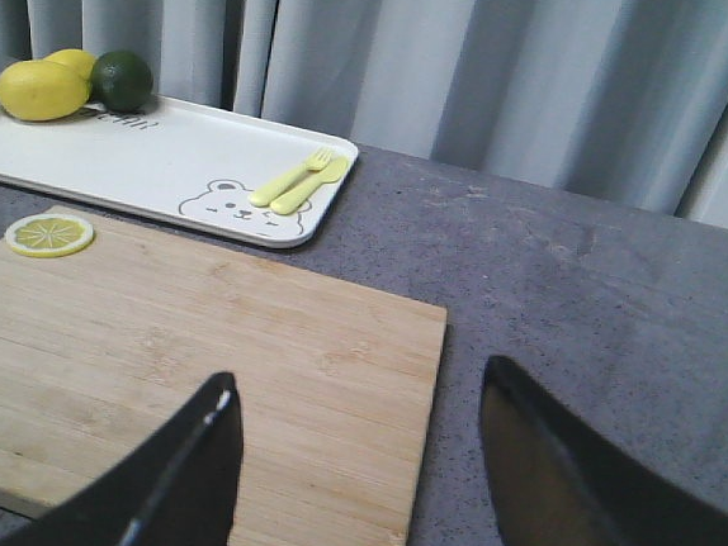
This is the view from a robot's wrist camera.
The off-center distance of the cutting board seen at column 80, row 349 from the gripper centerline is 6.6 inches to the left.
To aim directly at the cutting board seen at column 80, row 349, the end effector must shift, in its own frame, down.
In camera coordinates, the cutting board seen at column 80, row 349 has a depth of 14.7 inches.
